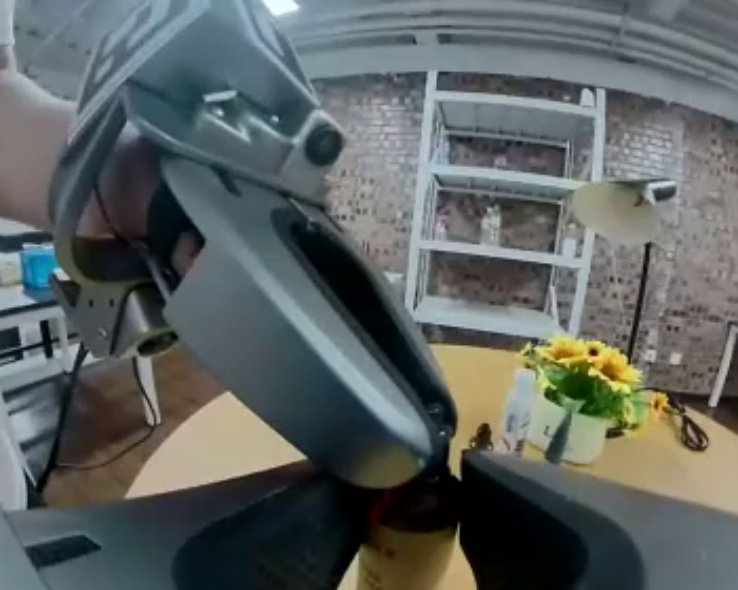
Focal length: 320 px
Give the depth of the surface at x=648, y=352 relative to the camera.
1.88 metres
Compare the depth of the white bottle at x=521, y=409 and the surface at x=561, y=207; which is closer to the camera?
the white bottle at x=521, y=409
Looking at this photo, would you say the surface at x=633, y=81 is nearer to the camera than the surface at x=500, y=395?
nope
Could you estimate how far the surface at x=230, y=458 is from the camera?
0.39 metres
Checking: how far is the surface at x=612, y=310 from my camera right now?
1.96 metres
